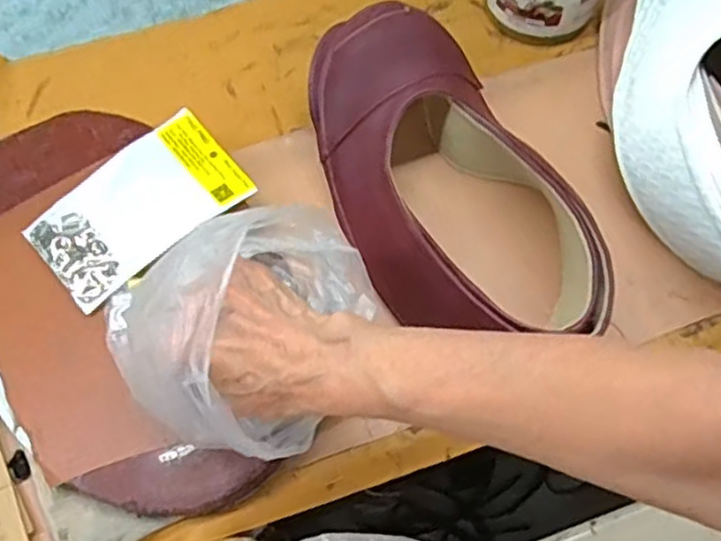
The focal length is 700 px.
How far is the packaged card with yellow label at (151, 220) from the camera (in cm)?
48.2
